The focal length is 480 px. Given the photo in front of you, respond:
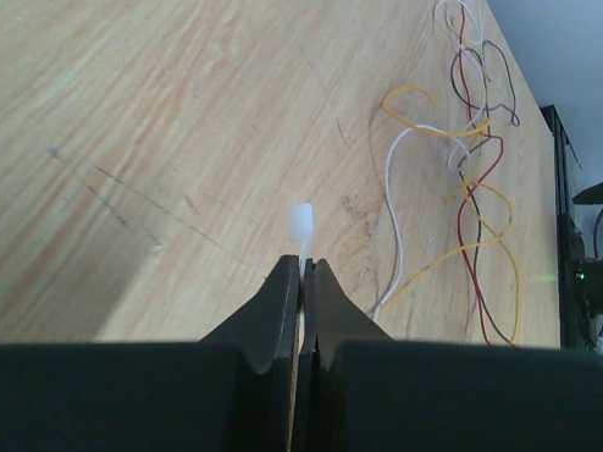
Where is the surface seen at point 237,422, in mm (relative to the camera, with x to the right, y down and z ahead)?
(-5, 15, 37)

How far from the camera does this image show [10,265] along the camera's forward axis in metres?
0.129

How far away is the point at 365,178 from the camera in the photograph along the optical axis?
276 mm

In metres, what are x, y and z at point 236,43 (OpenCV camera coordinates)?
(-0.030, -0.084, 0.217)

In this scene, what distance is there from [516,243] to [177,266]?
0.389 meters

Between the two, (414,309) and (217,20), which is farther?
(414,309)

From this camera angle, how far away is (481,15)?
54.6 centimetres

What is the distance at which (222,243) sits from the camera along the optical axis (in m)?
0.186

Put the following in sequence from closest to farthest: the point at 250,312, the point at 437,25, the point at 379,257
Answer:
the point at 250,312
the point at 379,257
the point at 437,25

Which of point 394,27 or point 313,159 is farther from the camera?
point 394,27

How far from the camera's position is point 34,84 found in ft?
0.471

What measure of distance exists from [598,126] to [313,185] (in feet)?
2.287

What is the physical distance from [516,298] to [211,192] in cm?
34.2

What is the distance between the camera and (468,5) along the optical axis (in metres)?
0.511

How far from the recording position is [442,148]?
1.221ft

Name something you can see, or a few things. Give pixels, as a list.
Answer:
- zip tie (300,221)

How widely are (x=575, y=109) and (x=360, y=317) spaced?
30.87 inches

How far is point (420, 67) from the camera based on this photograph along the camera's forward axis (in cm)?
37.4
